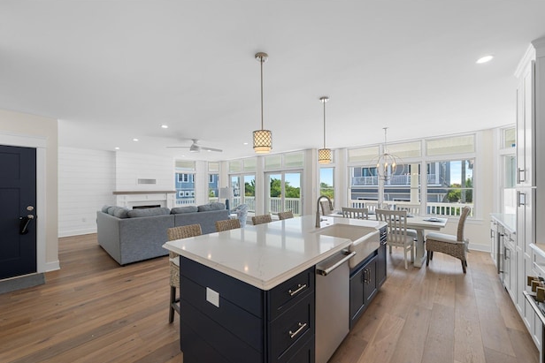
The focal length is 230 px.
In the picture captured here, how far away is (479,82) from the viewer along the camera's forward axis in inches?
107

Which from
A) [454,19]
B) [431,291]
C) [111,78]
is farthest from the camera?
[431,291]

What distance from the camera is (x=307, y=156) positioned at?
708cm

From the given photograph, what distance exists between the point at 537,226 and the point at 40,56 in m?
4.49

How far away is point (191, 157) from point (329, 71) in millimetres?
7353

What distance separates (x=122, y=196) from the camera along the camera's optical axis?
6.94 metres

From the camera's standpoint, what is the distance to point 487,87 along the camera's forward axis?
9.38 feet

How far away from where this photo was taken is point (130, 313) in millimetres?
2440

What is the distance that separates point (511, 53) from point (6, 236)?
642 cm

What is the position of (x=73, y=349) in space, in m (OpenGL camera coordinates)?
(-1.67, -1.41, -1.89)

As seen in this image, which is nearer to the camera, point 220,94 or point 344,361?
point 344,361

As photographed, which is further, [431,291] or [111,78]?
[431,291]

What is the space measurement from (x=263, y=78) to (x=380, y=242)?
2.31m

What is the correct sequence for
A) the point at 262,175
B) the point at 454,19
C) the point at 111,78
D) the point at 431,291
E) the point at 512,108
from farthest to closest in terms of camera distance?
the point at 262,175 > the point at 512,108 > the point at 431,291 > the point at 111,78 > the point at 454,19

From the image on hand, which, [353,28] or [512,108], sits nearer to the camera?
[353,28]

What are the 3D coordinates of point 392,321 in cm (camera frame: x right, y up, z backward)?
(120, -140, -232)

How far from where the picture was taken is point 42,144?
3607 millimetres

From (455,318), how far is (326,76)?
2844 millimetres

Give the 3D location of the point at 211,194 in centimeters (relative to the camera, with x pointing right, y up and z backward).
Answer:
(-265, -58, -994)

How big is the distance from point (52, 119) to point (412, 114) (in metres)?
5.91

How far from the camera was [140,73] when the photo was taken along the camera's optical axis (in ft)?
7.90

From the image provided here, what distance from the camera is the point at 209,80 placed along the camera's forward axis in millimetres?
2591

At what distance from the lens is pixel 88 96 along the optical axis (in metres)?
2.96
